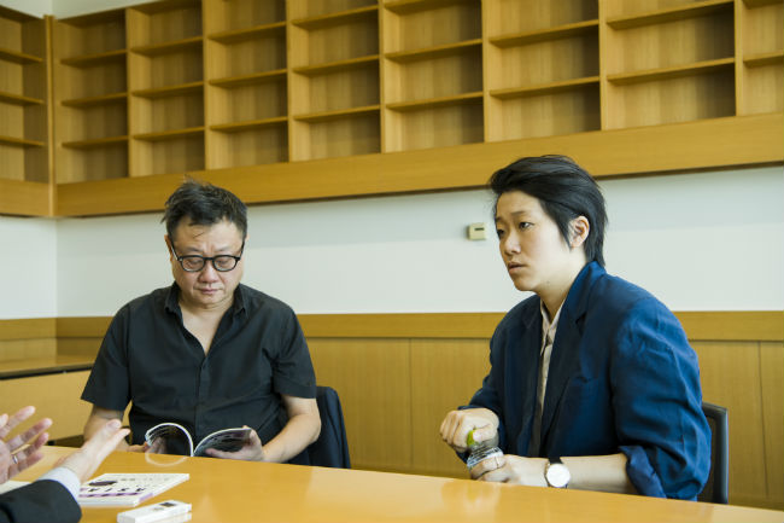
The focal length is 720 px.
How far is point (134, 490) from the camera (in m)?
1.356
